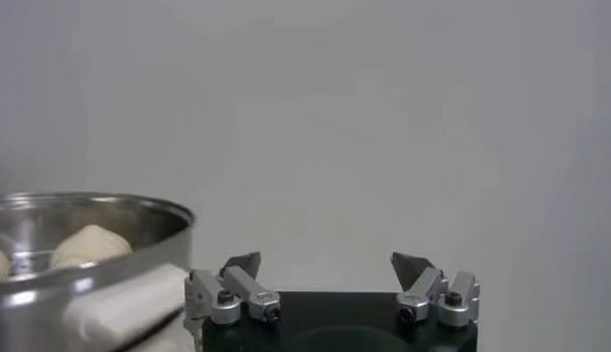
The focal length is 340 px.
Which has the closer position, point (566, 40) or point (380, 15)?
point (566, 40)

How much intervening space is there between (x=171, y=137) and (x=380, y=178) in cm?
41.6

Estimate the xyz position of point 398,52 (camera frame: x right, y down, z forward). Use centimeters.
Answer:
(13.4, -17.8, 49.2)

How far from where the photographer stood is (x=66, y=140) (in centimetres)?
80.0

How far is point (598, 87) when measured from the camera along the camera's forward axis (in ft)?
1.309

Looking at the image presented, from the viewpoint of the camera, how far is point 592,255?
41.7 centimetres

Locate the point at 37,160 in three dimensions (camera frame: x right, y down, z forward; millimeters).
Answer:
(-660, -39, 850)

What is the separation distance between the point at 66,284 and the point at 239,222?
40.8 centimetres

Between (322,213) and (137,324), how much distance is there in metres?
0.368

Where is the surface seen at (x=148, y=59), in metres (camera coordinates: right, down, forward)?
(-0.312, -0.232, 0.687)

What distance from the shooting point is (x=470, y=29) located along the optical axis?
452mm

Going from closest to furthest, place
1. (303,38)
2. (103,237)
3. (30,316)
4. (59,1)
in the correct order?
(30,316) < (103,237) < (303,38) < (59,1)

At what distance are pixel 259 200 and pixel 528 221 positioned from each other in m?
0.407

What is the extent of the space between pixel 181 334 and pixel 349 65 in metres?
0.419

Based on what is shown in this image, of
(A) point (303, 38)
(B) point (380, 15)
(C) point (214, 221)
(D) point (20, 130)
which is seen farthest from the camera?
(D) point (20, 130)

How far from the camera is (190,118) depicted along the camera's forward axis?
0.655 m

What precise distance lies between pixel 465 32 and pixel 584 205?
0.873 ft

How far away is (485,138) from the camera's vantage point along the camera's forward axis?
0.453 metres

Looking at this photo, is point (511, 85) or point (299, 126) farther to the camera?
point (299, 126)

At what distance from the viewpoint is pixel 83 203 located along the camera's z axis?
44.2cm

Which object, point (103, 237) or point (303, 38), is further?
point (303, 38)

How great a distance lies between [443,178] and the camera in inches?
18.85

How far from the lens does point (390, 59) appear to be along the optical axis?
0.498 meters
